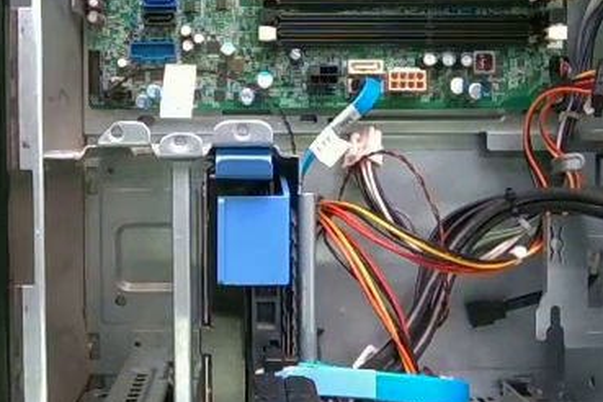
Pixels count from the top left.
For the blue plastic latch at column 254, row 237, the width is 0.021 metres.
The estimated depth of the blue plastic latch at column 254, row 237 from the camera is 0.189 metres.
